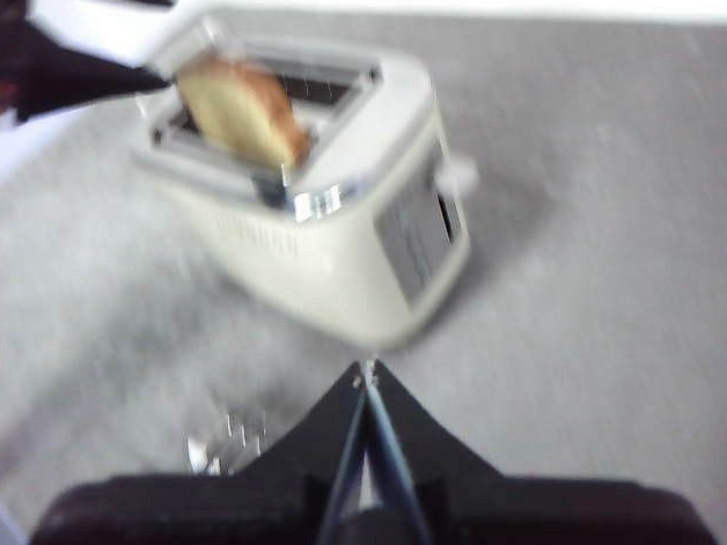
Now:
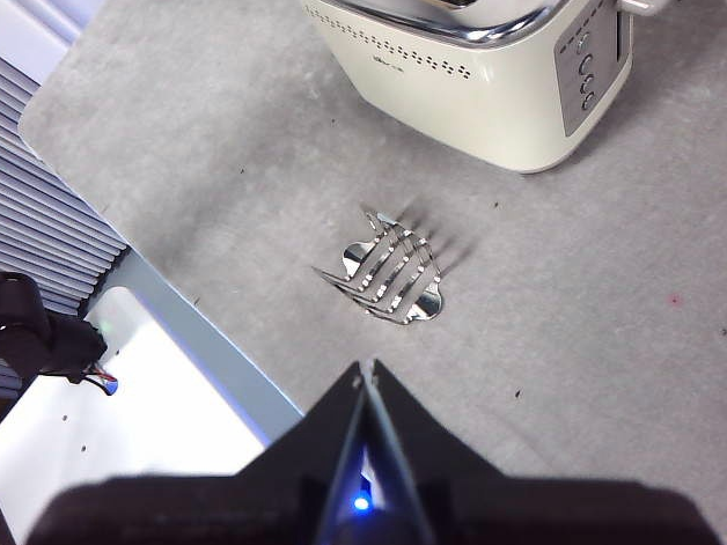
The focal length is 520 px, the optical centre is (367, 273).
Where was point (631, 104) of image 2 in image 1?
[476, 282]
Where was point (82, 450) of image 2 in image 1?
out of view
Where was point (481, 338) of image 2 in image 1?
hidden
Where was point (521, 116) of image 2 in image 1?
[359, 289]
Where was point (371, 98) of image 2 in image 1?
[233, 276]
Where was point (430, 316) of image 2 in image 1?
hidden
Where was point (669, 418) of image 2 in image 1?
out of view
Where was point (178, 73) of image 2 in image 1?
[48, 253]
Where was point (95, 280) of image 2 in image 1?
out of view
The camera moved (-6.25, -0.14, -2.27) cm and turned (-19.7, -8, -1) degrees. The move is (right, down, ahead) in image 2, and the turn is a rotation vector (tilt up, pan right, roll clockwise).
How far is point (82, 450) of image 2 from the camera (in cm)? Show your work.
Same point in image 1: out of view, so can't triangulate
Estimated depth ≈ 56.2 cm
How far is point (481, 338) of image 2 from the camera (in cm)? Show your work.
Same point in image 1: hidden, so can't triangulate
Estimated depth ≈ 43.1 cm
